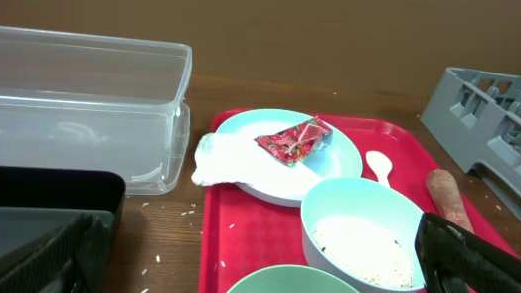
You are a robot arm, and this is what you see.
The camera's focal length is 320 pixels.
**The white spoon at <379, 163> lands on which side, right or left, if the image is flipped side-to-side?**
left

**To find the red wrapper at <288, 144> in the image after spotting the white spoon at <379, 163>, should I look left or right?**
left

